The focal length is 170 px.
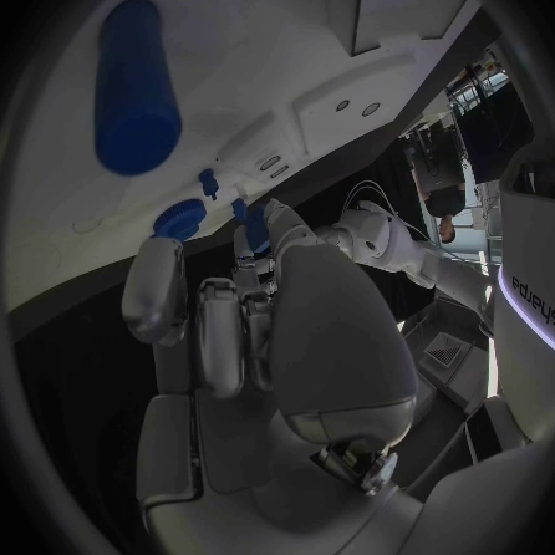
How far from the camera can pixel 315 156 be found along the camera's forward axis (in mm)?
212

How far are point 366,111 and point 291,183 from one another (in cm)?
20.7

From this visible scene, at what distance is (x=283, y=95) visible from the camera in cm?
8.5

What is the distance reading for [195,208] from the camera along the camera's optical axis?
0.516ft

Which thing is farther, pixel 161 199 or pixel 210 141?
pixel 161 199

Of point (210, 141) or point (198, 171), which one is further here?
point (198, 171)

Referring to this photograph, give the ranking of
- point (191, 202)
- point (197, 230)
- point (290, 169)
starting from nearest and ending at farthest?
1. point (191, 202)
2. point (197, 230)
3. point (290, 169)

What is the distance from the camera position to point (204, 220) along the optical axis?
23.6 centimetres

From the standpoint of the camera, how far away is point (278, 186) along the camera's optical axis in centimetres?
29.5

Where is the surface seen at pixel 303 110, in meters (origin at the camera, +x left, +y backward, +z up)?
(-0.019, -0.102, 0.102)

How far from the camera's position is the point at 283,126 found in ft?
0.395

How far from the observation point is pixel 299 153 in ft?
0.634

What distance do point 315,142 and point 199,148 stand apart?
0.433 feet

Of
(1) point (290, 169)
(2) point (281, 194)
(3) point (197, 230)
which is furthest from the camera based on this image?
(2) point (281, 194)

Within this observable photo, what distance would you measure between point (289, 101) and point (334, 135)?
3.97 inches

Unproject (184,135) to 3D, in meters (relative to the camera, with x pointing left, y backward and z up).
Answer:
(0.055, -0.075, 0.066)

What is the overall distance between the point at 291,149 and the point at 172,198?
0.127 meters

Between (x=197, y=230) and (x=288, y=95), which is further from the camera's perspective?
(x=197, y=230)

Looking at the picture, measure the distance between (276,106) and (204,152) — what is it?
0.059 metres

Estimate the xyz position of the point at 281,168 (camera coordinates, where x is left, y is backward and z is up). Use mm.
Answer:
(-5, -195, 111)

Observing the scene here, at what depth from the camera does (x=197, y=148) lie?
0.094 metres

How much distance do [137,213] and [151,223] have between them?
32 mm

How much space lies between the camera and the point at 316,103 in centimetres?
9.8
